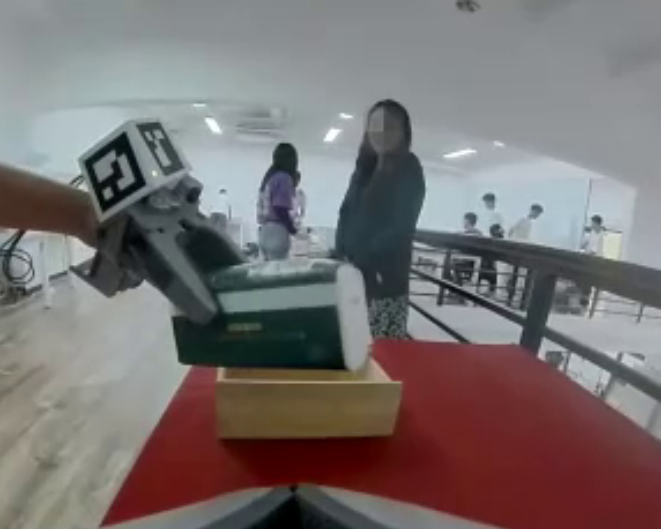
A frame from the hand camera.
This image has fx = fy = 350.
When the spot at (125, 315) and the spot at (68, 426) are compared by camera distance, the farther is the spot at (125, 315).
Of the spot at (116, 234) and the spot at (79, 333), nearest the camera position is the spot at (116, 234).
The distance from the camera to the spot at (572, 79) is 3.89 m.
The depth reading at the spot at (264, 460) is 0.36 m.
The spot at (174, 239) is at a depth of 0.29 m.
